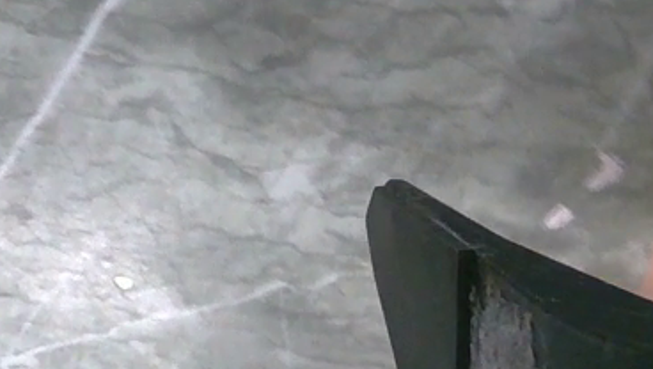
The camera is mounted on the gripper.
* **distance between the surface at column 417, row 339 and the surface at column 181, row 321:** 4 in.
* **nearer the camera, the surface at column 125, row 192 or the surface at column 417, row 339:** The surface at column 417, row 339.
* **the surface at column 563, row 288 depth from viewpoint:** 4 in.
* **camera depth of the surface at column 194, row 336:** 9 in.
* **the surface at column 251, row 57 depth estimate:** 8 in.
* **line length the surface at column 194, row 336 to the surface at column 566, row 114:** 5 in.
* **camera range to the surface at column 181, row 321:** 9 in.
